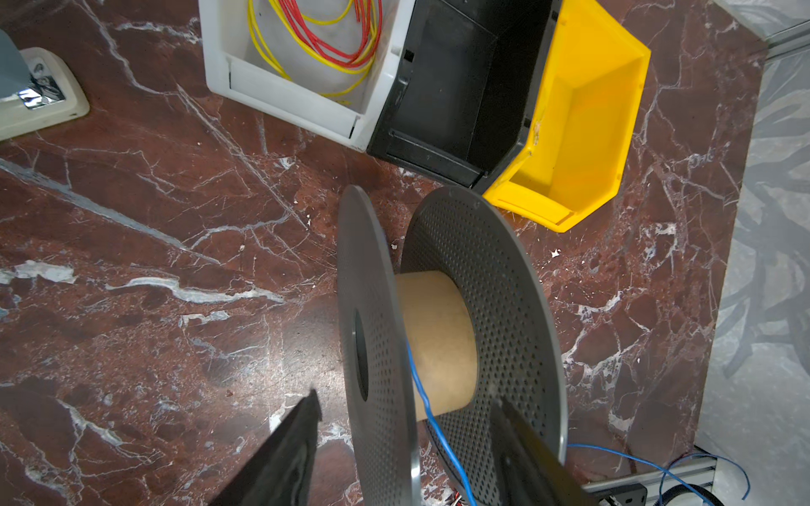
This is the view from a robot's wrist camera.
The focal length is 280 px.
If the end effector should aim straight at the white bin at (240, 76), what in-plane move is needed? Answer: About 11.3 cm left and 10.2 cm up.
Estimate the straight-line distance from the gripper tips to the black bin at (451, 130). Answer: I estimate 27.2 cm.
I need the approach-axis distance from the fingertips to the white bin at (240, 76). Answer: 17.2 cm from the fingertips.
